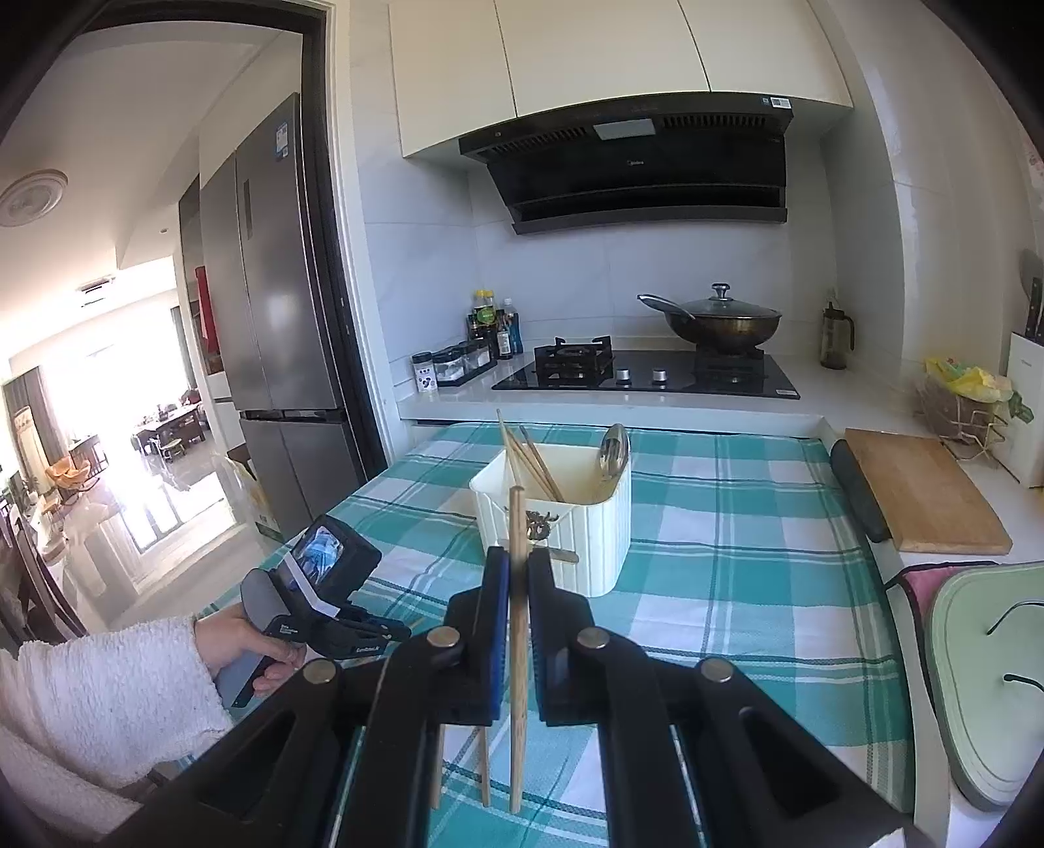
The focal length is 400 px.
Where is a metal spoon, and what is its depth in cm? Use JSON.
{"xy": [614, 451], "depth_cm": 44.5}
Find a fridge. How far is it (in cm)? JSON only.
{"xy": [288, 346], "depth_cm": 109.4}
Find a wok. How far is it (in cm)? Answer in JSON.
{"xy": [726, 325], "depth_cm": 78.1}
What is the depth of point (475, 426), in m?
0.937
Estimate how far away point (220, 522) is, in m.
2.777
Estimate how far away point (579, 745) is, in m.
0.258
